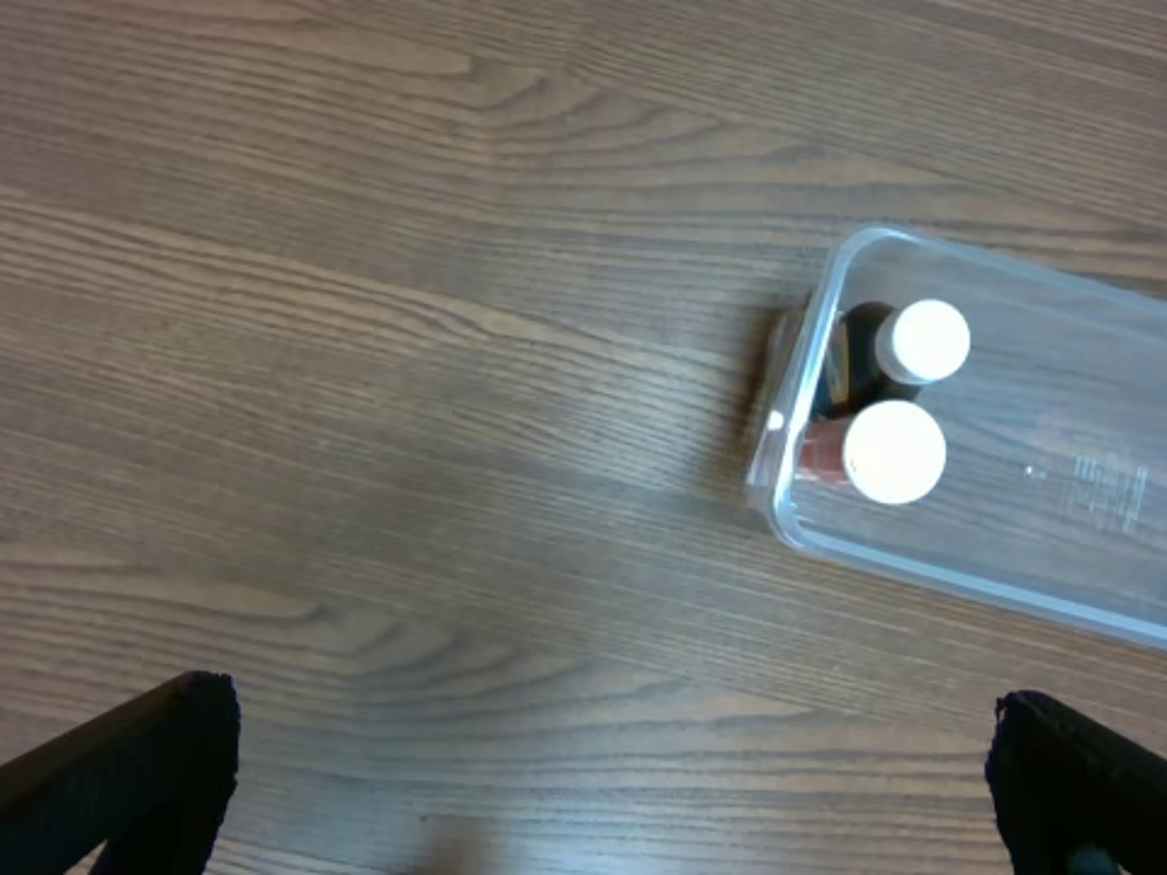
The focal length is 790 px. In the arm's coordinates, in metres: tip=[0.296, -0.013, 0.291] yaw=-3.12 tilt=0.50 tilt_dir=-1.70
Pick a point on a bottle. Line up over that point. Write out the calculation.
Bottle: pixel (895, 351)
Going straight down, the gripper lands at: (559, 532)
Gap right in the image ≈ 0.121 m
Gap up in the image ≈ 0.075 m
Image right, in the arm's axes = (cos(yaw), sin(yaw)) = (cos(-3.12), sin(-3.12)) = (-1.000, -0.022)
Image up, in the arm's axes = (-sin(yaw), cos(yaw)) = (0.022, -1.000)
Move = gap right × image right + gap up × image up = 0.121 × (-1.000, -0.022) + 0.075 × (0.022, -1.000) = (-0.119, -0.078) m
Target = tip + move = (0.296, -0.013) + (-0.119, -0.078) = (0.177, -0.091) m
Length of the move = √((-0.119)² + (-0.078)²) = 0.142 m
Lined up already (within 0.02 m)? 0.142 ≥ 0.02, so no
